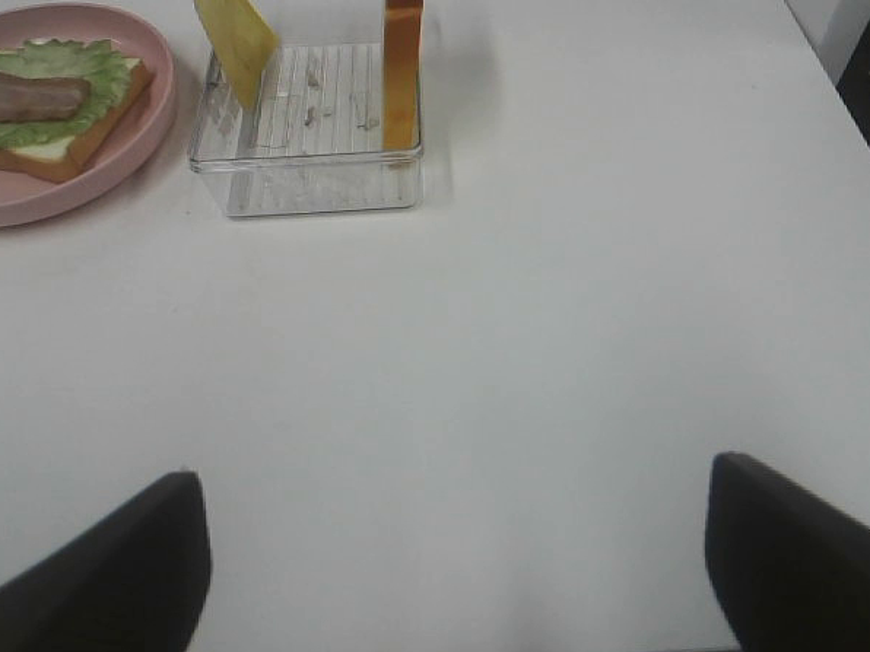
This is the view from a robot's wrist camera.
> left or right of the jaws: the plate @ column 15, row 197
left
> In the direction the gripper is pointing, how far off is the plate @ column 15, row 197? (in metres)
0.352 metres
